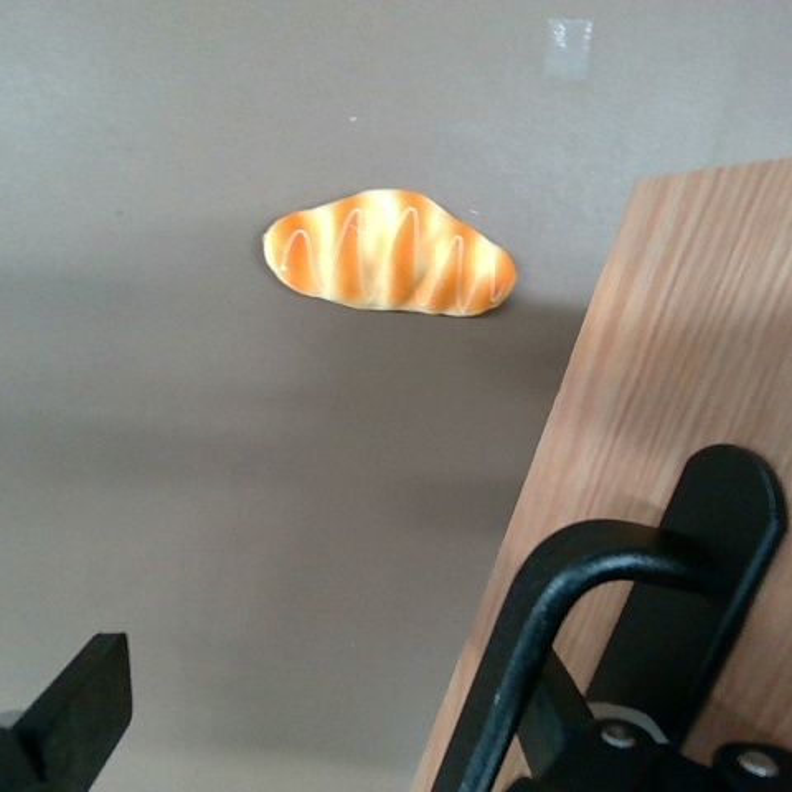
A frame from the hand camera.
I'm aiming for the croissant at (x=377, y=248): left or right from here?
Right

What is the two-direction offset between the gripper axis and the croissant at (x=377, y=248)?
2.1 cm to the right, then 10.3 cm up

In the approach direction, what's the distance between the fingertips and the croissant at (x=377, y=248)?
Approx. 17.7 cm

